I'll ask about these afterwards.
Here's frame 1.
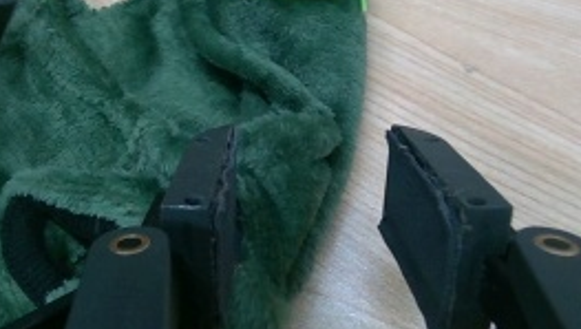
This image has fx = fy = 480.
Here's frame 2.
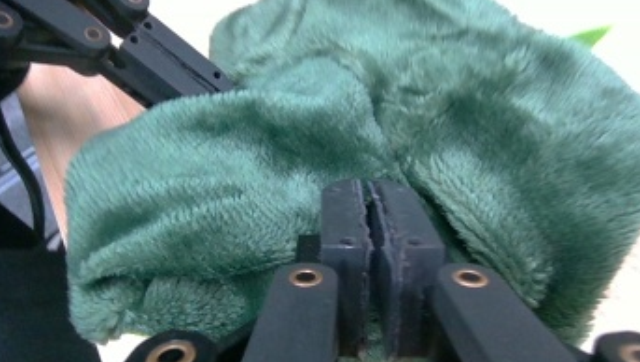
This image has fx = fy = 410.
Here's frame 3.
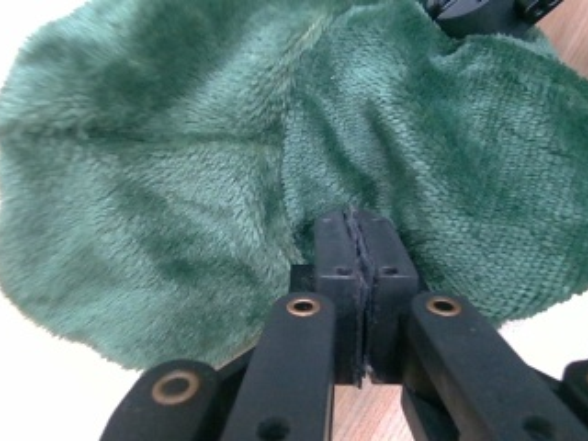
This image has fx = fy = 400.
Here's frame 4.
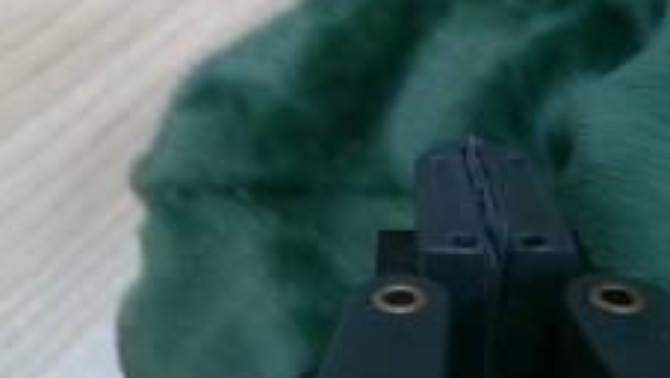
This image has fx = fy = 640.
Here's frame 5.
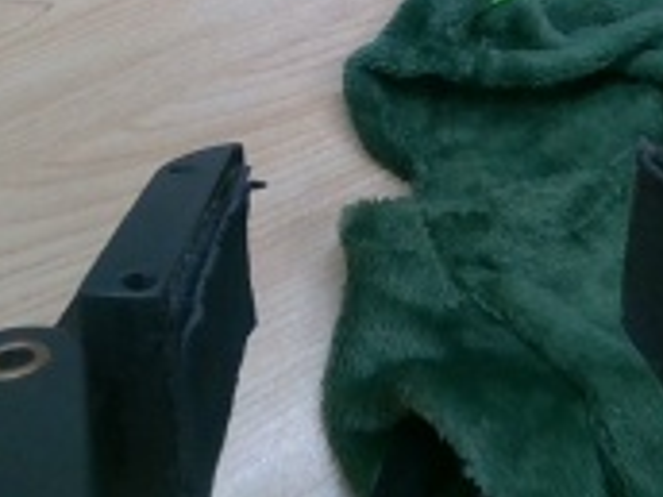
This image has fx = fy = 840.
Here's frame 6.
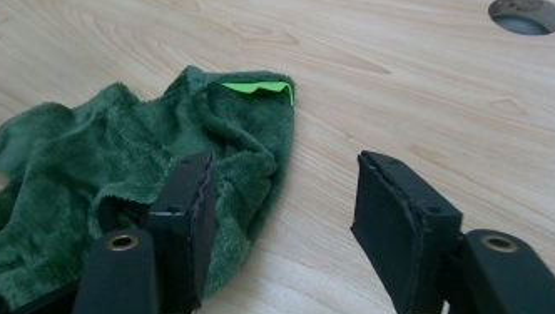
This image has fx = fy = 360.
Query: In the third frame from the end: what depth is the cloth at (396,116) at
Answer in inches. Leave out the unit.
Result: 5.1
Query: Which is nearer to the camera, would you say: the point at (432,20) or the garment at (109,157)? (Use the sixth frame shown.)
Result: garment at (109,157)
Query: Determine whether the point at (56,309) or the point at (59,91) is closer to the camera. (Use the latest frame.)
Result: point at (56,309)
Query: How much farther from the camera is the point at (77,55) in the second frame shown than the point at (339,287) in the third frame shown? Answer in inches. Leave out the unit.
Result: 2.3
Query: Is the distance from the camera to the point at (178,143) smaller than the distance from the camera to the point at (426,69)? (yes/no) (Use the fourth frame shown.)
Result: Yes
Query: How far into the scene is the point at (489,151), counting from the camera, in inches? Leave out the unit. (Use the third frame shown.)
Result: 3.5
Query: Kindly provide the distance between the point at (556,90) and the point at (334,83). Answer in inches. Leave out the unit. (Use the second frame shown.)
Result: 2.2
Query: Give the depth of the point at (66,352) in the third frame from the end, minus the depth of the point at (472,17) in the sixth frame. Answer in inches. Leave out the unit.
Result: -4.8
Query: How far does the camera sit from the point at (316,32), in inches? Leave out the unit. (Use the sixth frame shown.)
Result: 11.2
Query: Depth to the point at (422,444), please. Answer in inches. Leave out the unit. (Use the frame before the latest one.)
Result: 6.5
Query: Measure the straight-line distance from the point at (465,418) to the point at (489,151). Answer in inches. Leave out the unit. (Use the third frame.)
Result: 2.4
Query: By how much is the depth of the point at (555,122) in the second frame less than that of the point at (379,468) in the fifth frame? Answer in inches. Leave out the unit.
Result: 2.6
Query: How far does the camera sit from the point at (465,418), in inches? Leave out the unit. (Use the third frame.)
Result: 2.0
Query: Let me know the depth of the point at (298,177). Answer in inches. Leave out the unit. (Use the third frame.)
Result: 3.8
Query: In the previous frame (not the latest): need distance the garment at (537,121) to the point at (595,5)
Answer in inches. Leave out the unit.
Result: 1.5
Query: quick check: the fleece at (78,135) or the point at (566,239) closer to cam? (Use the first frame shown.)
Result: point at (566,239)
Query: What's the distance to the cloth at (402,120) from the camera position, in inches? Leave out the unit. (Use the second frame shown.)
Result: 4.2
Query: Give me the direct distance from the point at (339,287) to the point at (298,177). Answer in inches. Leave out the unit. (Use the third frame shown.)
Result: 1.3
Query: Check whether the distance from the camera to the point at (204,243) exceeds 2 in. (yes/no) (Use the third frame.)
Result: Yes
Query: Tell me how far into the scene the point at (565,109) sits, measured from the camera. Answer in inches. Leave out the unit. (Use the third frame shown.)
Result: 3.3
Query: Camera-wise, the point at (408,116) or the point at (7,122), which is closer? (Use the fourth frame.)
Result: point at (408,116)
